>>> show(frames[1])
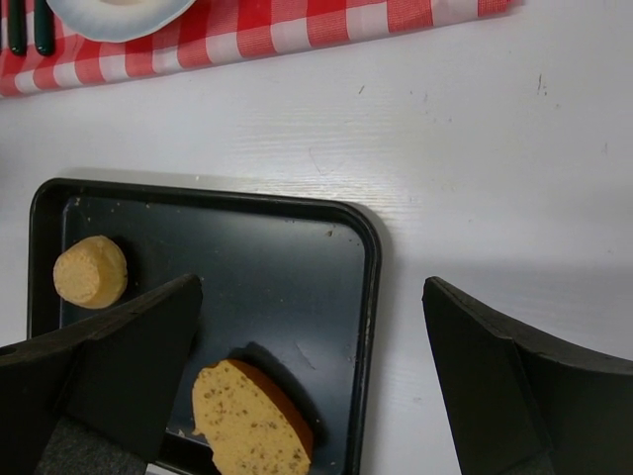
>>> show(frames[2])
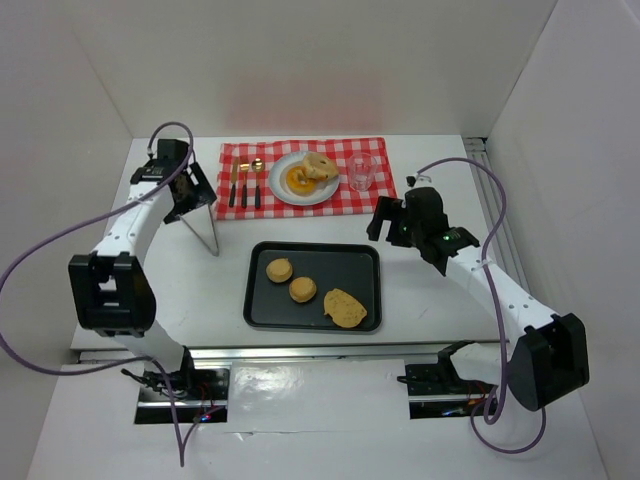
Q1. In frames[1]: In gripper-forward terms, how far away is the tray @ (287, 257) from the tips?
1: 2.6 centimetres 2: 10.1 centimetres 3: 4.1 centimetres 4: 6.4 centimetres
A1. 2: 10.1 centimetres

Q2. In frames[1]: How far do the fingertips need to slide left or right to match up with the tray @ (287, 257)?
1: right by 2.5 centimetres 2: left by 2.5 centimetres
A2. 2: left by 2.5 centimetres

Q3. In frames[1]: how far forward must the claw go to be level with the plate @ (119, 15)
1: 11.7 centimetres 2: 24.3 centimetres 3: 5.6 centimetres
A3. 2: 24.3 centimetres

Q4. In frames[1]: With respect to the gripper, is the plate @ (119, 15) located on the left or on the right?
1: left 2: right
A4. 1: left

